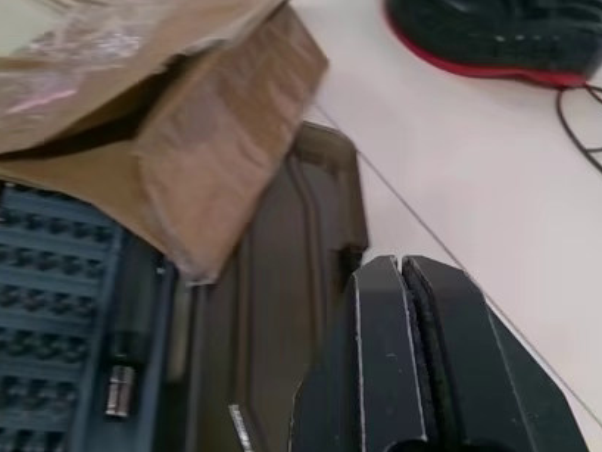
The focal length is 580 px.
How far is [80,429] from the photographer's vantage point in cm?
17.4

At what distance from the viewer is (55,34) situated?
28.8 centimetres

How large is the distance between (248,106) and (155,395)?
153 millimetres

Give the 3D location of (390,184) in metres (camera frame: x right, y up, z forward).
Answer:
(0.051, 0.023, 0.331)

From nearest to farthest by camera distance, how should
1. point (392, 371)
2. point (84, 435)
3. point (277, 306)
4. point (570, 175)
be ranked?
point (392, 371), point (84, 435), point (277, 306), point (570, 175)

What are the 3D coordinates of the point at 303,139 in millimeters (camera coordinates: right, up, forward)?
(2, 48, 322)

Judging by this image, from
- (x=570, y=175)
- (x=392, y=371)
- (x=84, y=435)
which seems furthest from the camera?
(x=570, y=175)

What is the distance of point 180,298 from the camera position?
8.68 inches

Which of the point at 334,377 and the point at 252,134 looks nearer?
the point at 334,377

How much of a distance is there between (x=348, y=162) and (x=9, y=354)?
202 mm

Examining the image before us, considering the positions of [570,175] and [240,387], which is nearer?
[240,387]

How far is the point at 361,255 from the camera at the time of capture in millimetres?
281

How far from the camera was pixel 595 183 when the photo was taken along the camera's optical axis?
425 mm

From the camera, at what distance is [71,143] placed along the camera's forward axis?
23.3 cm

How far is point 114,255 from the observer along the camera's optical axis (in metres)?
0.215

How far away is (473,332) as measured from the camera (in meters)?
0.069

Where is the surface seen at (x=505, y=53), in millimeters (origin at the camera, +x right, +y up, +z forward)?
(160, 134, 450)

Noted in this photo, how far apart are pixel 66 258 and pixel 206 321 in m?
0.055

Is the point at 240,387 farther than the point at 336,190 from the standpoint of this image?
No

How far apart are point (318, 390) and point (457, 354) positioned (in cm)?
1.6

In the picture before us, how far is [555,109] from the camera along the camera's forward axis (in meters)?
0.480

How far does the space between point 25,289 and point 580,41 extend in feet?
1.492
